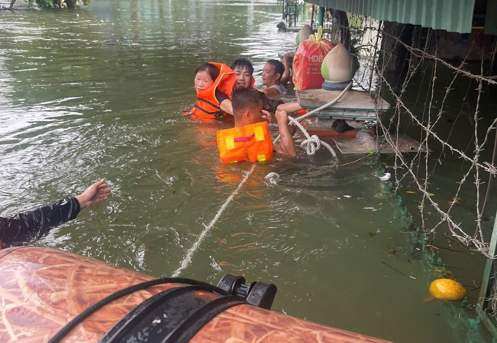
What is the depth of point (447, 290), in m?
2.600
